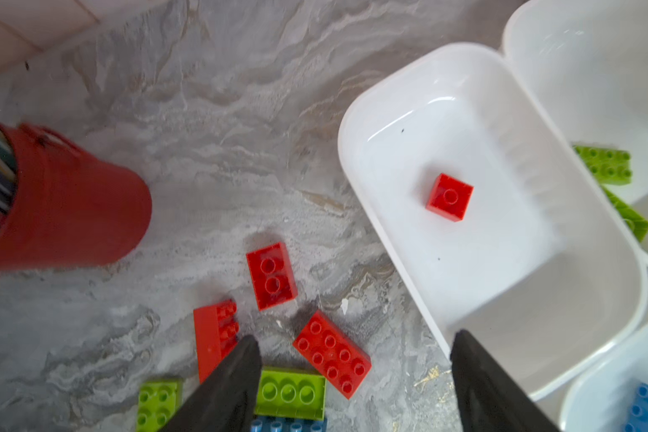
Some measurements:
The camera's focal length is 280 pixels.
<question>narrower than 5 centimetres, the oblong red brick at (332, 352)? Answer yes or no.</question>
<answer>Yes.</answer>
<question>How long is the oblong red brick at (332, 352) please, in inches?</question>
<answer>Roughly 2.5 inches at its longest.</answer>
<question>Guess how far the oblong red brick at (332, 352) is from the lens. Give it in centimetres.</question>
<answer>It's 24.1 centimetres away.</answer>
